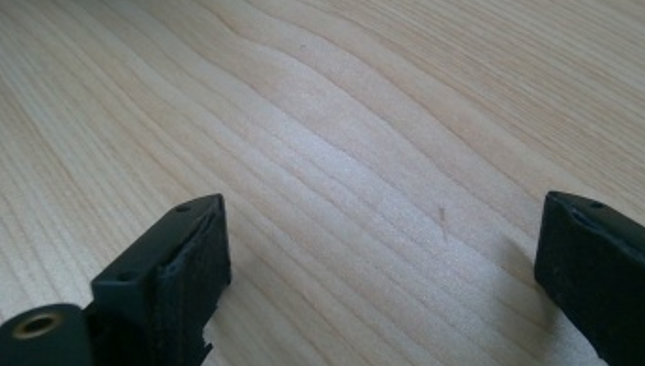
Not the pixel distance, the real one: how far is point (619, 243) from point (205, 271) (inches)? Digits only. 2.8
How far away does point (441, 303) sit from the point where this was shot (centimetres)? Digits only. 9.7
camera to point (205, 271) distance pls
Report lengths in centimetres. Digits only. 7.5
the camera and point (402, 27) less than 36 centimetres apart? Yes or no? yes
